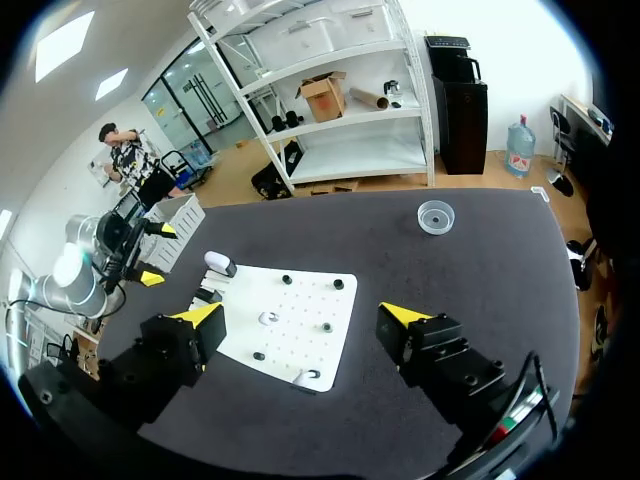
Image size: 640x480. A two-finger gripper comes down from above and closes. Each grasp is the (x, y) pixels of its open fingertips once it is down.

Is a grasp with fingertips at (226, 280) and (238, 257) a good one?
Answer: Yes

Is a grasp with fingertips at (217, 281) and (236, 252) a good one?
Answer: Yes

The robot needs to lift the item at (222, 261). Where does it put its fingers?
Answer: [[213, 282], [230, 251]]

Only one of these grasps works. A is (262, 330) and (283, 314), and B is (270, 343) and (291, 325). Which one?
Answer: A

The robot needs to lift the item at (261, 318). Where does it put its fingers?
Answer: [[259, 324], [286, 321]]

